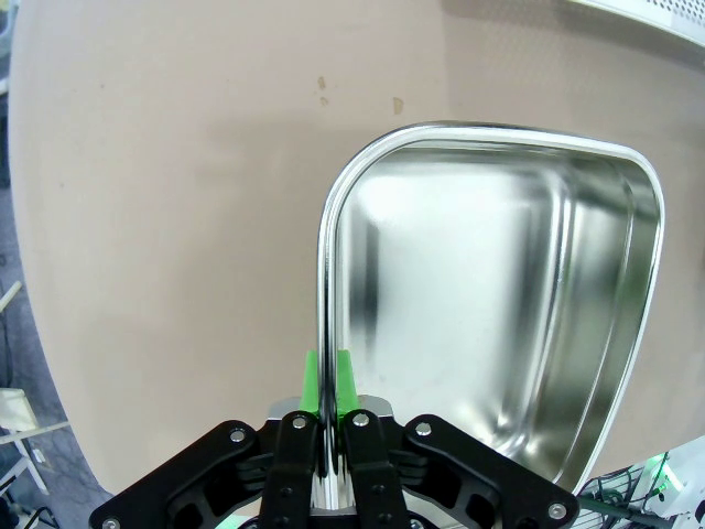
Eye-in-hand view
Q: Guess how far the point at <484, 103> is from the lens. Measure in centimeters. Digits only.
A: 27.8
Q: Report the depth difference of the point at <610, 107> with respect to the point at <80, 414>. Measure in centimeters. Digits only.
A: -8.7
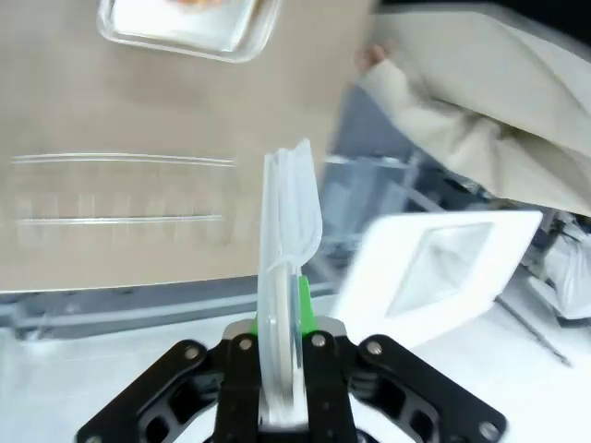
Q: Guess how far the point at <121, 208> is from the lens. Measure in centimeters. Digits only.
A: 41.5
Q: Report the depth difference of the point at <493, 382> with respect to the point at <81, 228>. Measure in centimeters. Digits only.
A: 65.9
